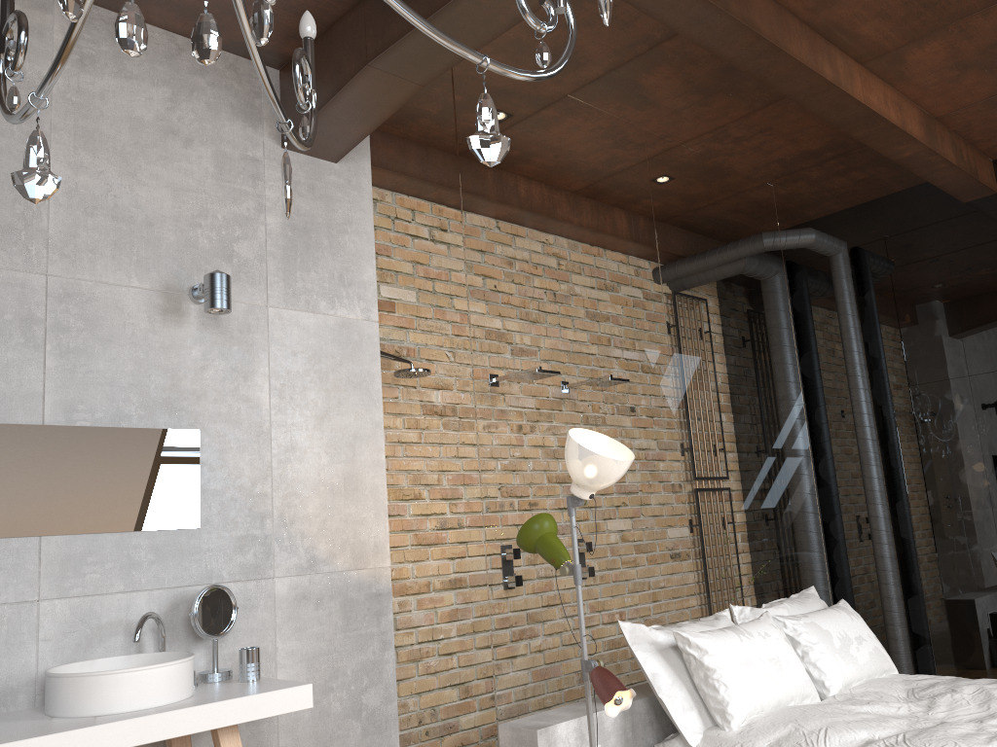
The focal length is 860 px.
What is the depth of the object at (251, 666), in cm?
304.5
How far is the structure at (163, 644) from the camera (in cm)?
298.1
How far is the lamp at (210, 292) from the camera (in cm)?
338.0
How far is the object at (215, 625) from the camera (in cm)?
314.5
